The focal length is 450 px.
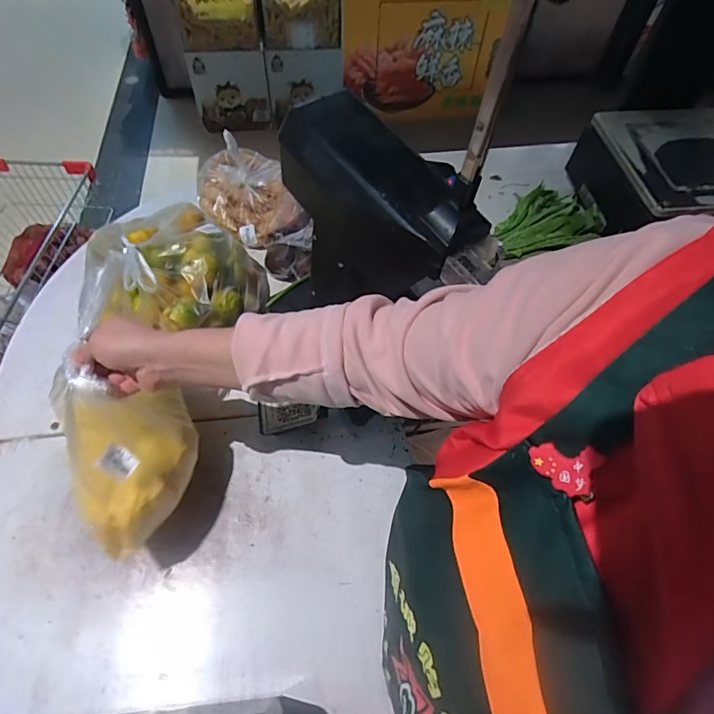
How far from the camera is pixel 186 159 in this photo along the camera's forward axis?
216.1 cm

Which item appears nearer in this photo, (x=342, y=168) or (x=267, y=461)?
(x=342, y=168)

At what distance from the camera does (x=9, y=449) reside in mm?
648

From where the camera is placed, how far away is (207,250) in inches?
27.41

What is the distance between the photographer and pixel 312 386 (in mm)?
422

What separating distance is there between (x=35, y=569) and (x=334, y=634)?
15.14 inches

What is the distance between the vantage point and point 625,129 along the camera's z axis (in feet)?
2.641

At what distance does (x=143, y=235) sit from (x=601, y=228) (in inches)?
32.47

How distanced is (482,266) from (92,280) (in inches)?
16.97

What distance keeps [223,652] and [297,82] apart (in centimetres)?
233.4

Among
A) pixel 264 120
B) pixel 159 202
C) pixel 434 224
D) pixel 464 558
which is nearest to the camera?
pixel 464 558

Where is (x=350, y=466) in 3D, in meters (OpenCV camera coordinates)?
(-0.010, 0.161, 0.661)

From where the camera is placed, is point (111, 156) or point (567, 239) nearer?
point (567, 239)

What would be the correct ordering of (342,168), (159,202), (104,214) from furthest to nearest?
(159,202)
(104,214)
(342,168)

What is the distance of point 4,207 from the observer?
1.163 meters

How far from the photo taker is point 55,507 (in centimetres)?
60.7

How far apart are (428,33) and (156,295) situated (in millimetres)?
1958

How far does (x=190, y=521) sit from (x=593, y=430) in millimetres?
556

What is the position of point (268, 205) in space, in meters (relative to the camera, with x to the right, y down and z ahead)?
(-0.174, -0.297, 0.886)

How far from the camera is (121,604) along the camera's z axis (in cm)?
55.9

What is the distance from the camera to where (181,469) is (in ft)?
1.809

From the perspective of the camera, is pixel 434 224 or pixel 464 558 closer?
pixel 464 558

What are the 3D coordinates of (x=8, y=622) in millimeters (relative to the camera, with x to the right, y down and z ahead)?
(-415, 316, 537)
